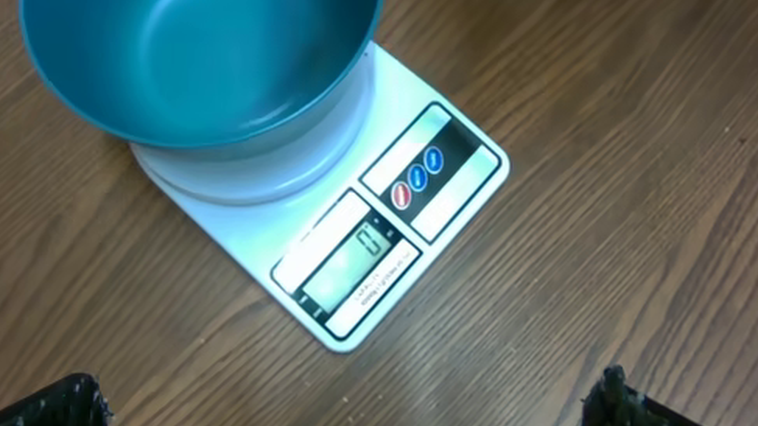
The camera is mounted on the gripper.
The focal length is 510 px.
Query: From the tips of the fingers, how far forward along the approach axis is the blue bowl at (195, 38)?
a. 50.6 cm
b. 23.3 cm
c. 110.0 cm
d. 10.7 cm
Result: b
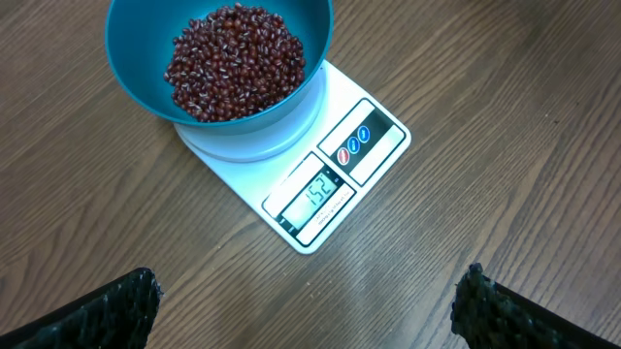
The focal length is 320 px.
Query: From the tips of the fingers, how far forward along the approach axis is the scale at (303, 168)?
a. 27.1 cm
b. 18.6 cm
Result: b
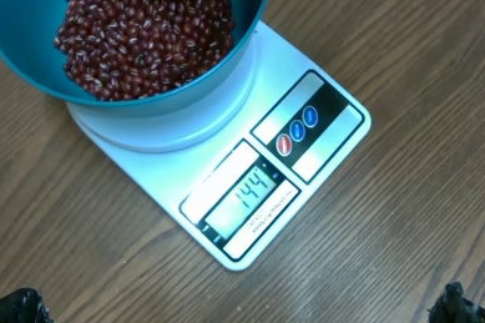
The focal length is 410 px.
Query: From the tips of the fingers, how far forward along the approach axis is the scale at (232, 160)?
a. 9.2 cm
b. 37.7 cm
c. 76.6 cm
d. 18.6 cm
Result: d
